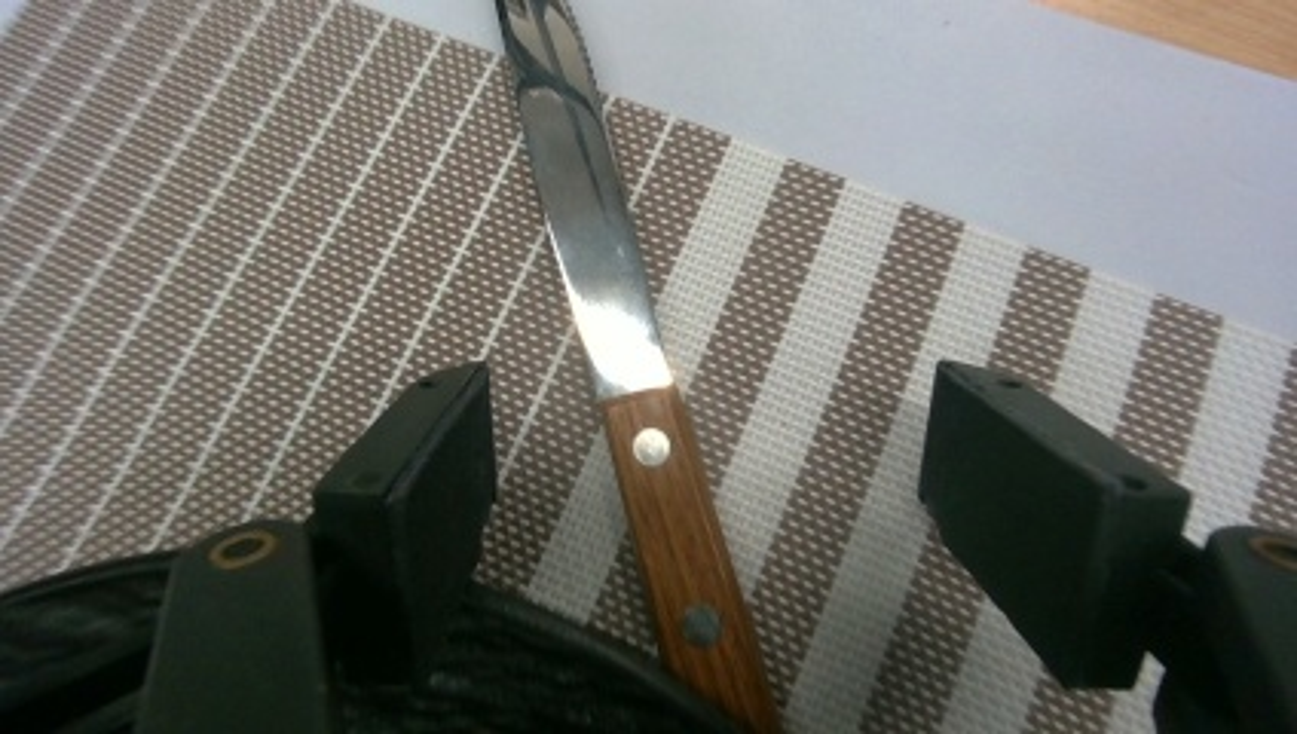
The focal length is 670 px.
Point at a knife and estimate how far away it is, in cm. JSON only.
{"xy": [619, 359], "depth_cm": 11.1}
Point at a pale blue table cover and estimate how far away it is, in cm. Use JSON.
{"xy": [919, 105], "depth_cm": 12.5}
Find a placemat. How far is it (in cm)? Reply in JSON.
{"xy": [230, 276], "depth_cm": 12.5}
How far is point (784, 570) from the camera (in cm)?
10.7
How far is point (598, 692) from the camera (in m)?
0.085
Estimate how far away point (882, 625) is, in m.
0.105
